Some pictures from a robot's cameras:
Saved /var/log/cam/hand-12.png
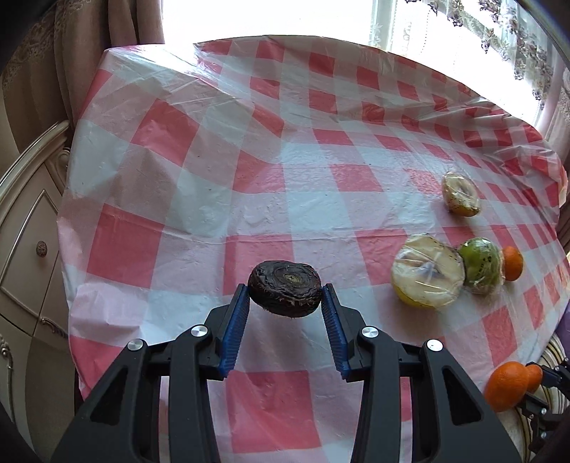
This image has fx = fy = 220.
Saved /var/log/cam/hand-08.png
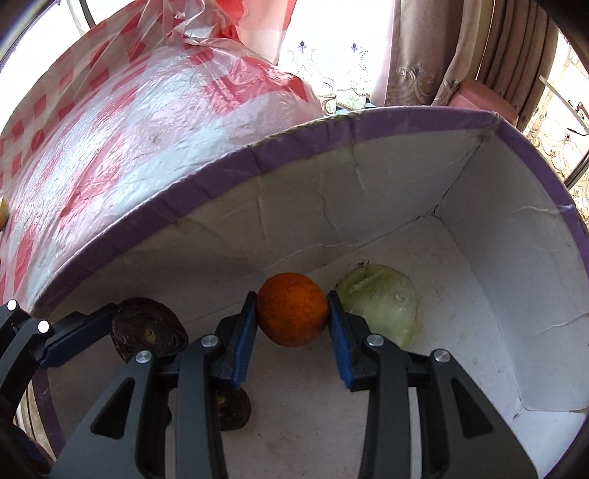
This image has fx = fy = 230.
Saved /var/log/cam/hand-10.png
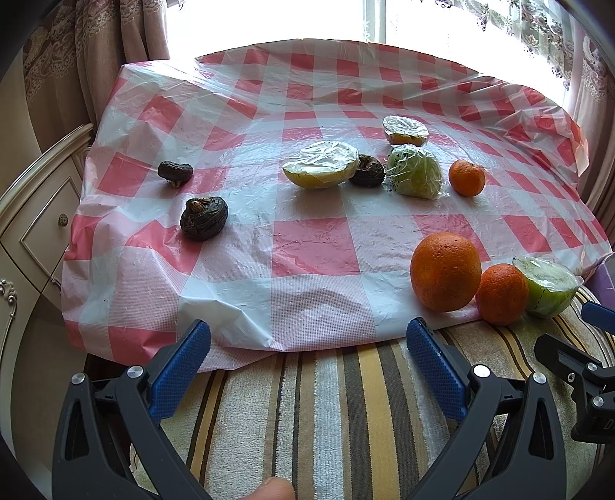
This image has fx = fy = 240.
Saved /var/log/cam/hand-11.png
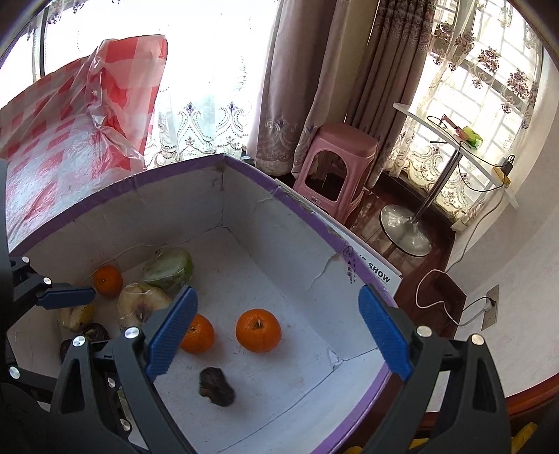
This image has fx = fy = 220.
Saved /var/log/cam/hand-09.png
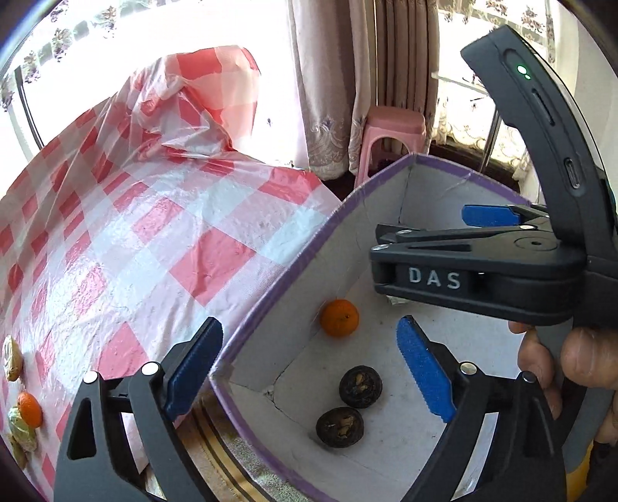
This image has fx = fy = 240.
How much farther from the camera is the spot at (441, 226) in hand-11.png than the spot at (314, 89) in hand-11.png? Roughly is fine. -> ~48 cm
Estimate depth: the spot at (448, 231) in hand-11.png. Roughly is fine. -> ~122 cm
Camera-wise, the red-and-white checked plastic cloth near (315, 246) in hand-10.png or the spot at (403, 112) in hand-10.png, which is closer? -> the red-and-white checked plastic cloth near (315, 246) in hand-10.png
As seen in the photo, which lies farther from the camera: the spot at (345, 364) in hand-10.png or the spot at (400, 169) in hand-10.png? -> the spot at (400, 169) in hand-10.png
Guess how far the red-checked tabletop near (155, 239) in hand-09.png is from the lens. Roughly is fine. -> ~20 cm
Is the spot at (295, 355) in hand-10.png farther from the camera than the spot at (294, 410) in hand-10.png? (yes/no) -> yes
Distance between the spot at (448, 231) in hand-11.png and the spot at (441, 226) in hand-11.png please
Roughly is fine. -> ~7 cm
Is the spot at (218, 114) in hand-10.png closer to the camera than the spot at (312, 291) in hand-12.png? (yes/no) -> no
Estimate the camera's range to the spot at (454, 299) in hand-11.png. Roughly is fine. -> ~90 cm
